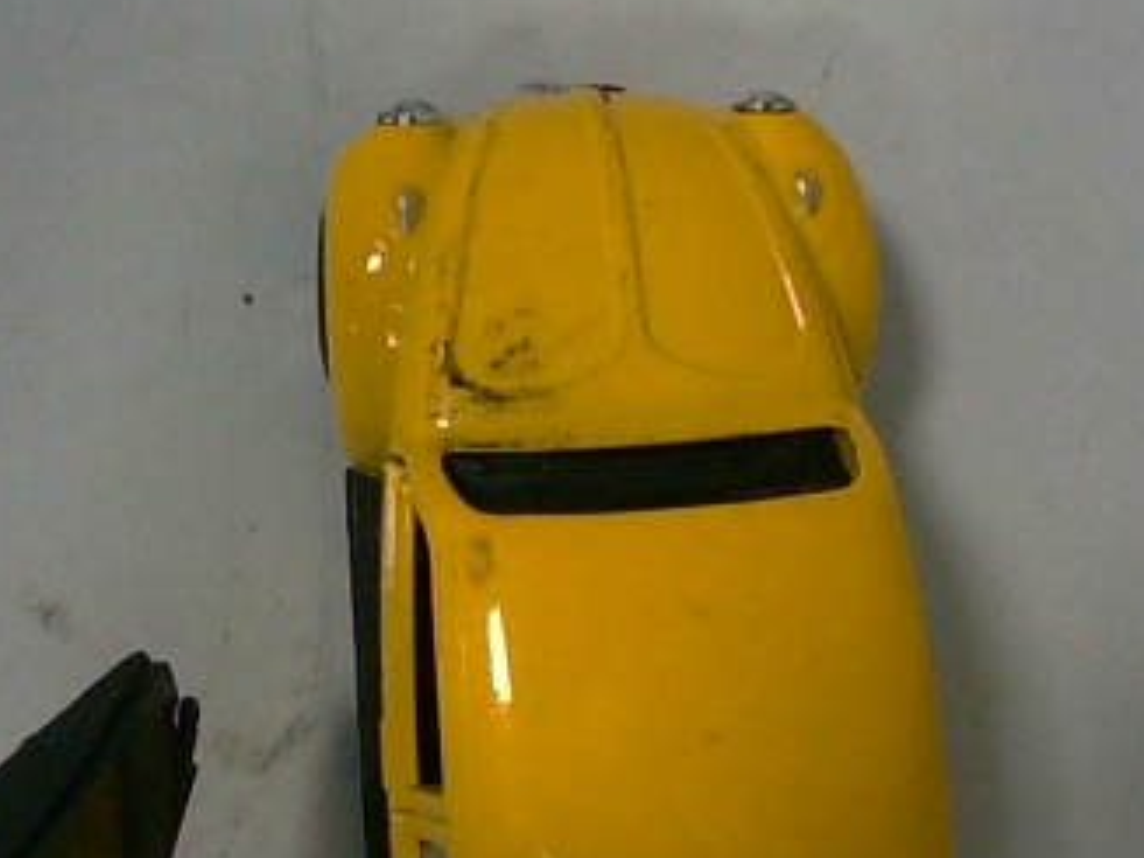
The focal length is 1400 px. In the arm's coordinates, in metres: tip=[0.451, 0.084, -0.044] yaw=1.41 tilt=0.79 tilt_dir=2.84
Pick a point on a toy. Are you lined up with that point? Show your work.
Toy: pixel (641, 653)
Spot straight below the gripper: (680, 665)
Offset right in the image ~ -0.004 m
Offset up in the image ~ 0.000 m
Image right, in the arm's axes = (cos(yaw), sin(yaw)) = (cos(1.41), sin(1.41)) = (0.160, 0.987)
Image up, in the arm's axes = (-sin(yaw), cos(yaw)) = (-0.987, 0.160)
Move = offset right * image right + offset up * image up = -0.004 * (0.160, 0.987) + 0.000 * (-0.987, 0.160) = (-0.001, -0.004) m
Goal = tip + move = (0.451, 0.084) + (-0.001, -0.004) = (0.450, 0.080) m
Length of the move = sqrt((-0.001)**2 + (-0.004)**2) = 0.004 m
Lined up (within 0.02 m)? 0.004 < 0.02, so yes
